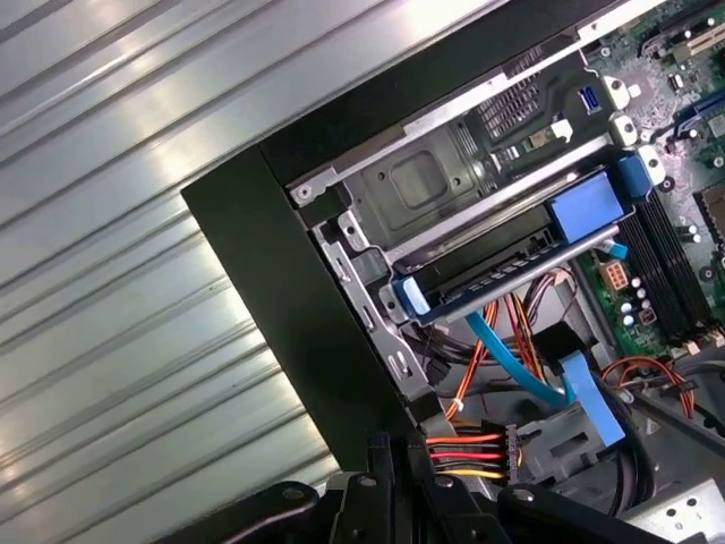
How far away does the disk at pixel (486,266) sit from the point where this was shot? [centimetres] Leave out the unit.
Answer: 19.3
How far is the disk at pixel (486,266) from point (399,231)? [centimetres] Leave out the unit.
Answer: 15.1
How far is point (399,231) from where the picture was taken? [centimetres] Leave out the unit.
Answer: 33.9
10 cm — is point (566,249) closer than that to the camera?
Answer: No.
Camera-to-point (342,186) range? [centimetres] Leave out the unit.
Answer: 17.5
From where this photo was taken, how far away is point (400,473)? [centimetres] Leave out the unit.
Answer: 12.5
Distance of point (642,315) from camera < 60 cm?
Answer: Yes.
